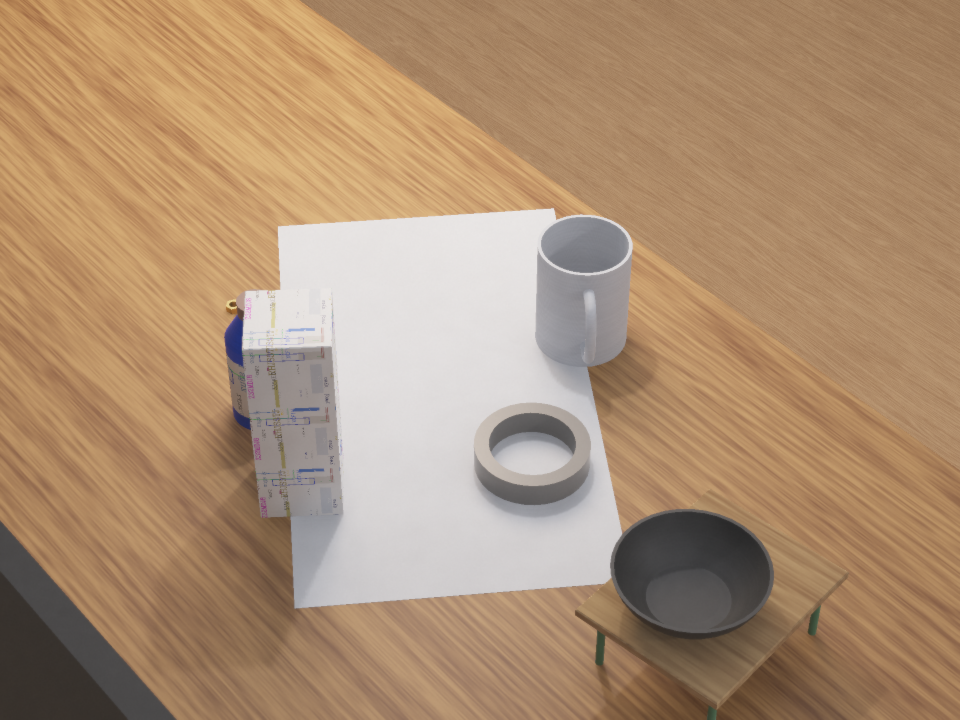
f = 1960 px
Can you measure the box seen at column 294, row 401 to the point at column 700, row 590? Answer in cm. Round it. Don't use digits.
thirty-six centimetres
Where along the depth axis is the box seen at column 294, row 401, counting from the camera? Answer in cm. Round it. Don't use digits.
one hundred fifty-eight centimetres
Which is the far one, the point at column 553, row 99 or the mug seen at column 582, row 301?
the point at column 553, row 99
What's the length of the vector from the point at column 514, row 76 to the bowl seen at column 691, row 573? Answer in cm. Round it. Don't use digits.
one hundred eighty-eight centimetres
